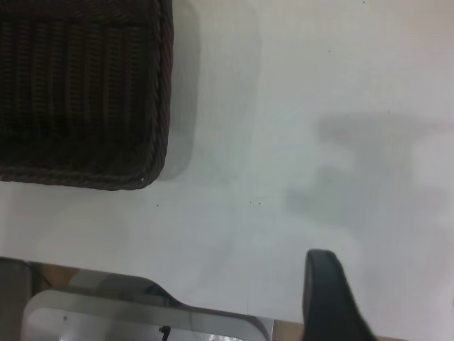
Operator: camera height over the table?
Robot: 46.9 centimetres
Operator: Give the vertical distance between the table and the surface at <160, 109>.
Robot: 9.7 centimetres
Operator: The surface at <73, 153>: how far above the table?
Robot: 5.6 centimetres
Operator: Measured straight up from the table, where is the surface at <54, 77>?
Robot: 1.5 centimetres
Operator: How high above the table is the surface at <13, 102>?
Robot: 1.6 centimetres
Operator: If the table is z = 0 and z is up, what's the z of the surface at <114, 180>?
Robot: 9.8 centimetres
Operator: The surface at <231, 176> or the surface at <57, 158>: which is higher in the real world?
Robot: The surface at <57, 158>
